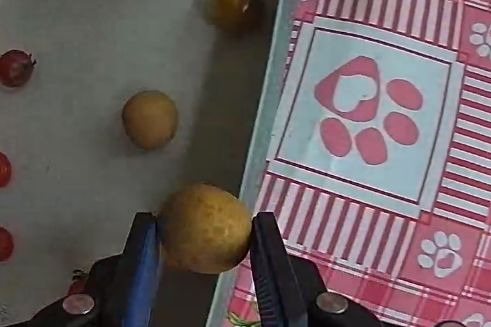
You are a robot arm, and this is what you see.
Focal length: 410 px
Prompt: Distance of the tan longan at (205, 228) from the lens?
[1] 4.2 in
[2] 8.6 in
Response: [1]

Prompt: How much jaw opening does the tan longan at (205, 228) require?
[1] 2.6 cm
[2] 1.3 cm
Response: [1]

